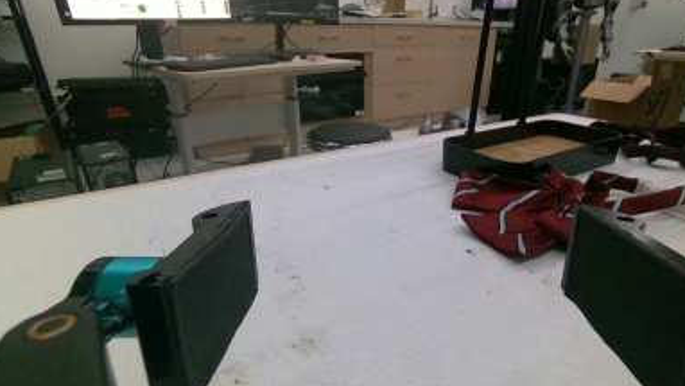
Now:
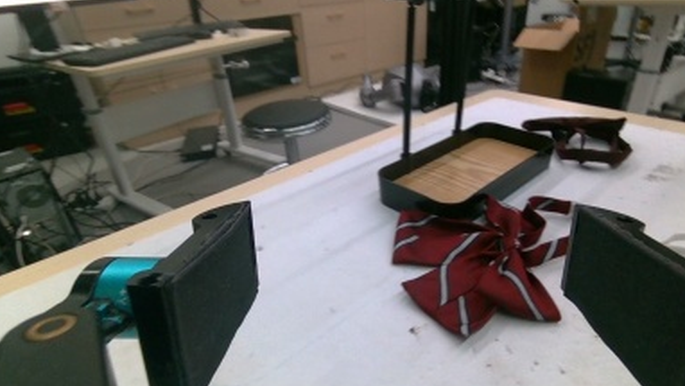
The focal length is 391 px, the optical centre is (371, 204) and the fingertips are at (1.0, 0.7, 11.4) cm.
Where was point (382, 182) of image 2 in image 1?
[446, 146]
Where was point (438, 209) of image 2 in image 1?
[500, 168]
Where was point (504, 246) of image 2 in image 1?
[566, 200]
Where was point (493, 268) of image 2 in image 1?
[553, 214]
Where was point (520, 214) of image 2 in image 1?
[583, 183]
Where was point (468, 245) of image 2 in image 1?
[528, 199]
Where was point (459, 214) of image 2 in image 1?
[521, 178]
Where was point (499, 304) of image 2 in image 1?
[559, 237]
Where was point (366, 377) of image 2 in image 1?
[423, 274]
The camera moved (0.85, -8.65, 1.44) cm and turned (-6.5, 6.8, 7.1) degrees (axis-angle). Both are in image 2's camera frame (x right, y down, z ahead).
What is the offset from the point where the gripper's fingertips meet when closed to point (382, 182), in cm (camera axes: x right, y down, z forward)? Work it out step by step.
Match in image 1: (446, 146)
Lens distortion: small
Without the rotation = (446, 146) rotated by (6.5, -6.8, -7.1) degrees = (390, 95)
Shift in y = 95 - 182 = -87 px
Pixels from centre = 95 - 204 = -109 px
Depth = (focal length * move down - pixels from centre * move ahead) / shift = (391 * (-8.65) - (-109) * 1.44) / (-87) = (-3382.15 - (-156.96)) / (-87) = -3225.19 / (-87) = 37.1 cm
Right of the camera = (x - centre x) * depth / focal length = (382 - 371) * 37.1 / 391 = 1.0 cm
Down from the camera = (y - centre y) * depth / focal length = (182 - 204) * 37.1 / 391 = -2.1 cm
From the fingertips = (right, down, depth) - fingertips = (1.0, -2.1, 37.1) - (1.0, 0.7, 11.4) = (0.0, -2.8, 25.7) cm
Would closing now pinch that exact spot? no
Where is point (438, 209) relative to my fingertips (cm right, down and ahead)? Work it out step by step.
Match in image 1: (500, 168)
Lens distortion: small
Without the rotation = (500, 168) rotated by (6.5, -6.8, -7.1) degrees = (444, 112)
Shift in y = 112 - 209 = -97 px
Pixels from centre = 112 - 204 = -92 px
Depth = (focal length * move down - pixels from centre * move ahead) / shift = (391 * (-8.65) - (-92) * 1.44) / (-97) = (-3382.15 - (-132.48)) / (-97) = -3249.67 / (-97) = 33.5 cm
Right of the camera = (x - centre x) * depth / focal length = (438 - 371) * 33.5 / 391 = 5.7 cm
Down from the camera = (y - centre y) * depth / focal length = (209 - 204) * 33.5 / 391 = 0.4 cm
From the fingertips = (right, down, depth) - fingertips = (5.7, 0.4, 33.5) - (1.0, 0.7, 11.4) = (4.7, -0.3, 22.1) cm
Would closing now pinch that exact spot? no
